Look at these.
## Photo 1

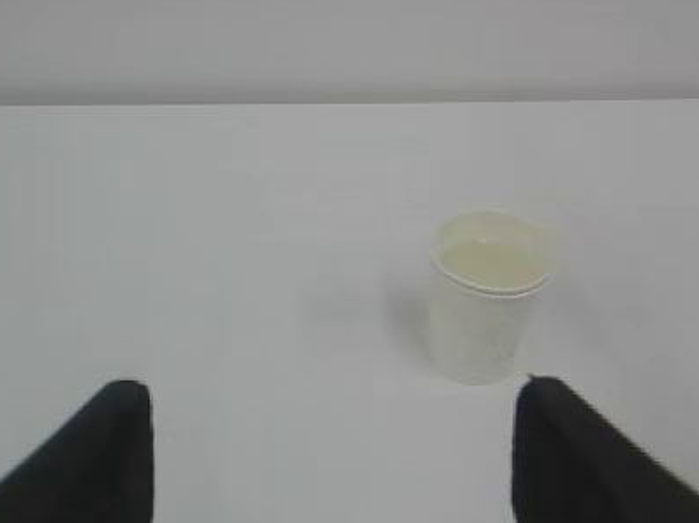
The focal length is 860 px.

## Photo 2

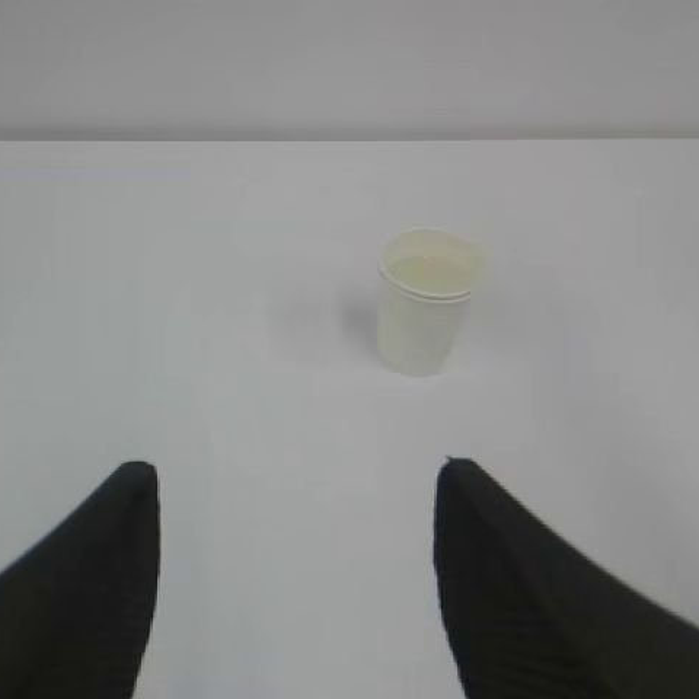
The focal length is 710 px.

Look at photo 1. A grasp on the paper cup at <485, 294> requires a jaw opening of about 5.8 cm.
